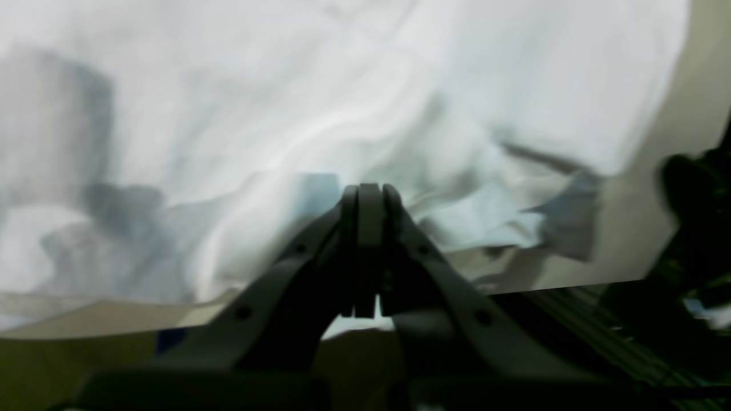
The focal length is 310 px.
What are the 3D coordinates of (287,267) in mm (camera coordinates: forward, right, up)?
(77, -21, -15)

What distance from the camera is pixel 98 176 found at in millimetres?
133

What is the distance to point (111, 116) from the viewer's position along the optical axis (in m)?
0.125

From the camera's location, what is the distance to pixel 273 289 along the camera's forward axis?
0.070 metres

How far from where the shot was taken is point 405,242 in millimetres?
87

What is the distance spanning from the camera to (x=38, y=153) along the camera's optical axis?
119mm

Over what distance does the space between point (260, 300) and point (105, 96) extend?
11.7cm

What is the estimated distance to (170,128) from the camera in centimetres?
13.7

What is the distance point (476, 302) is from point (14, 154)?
172 mm

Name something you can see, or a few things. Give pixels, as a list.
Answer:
- T-shirt (353, 91)

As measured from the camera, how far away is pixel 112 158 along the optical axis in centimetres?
13.2

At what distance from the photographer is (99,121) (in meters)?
0.124

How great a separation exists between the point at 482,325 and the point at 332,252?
0.045m

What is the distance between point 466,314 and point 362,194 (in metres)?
0.052

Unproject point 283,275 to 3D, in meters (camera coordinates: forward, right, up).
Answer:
(0.074, -0.021, -0.016)
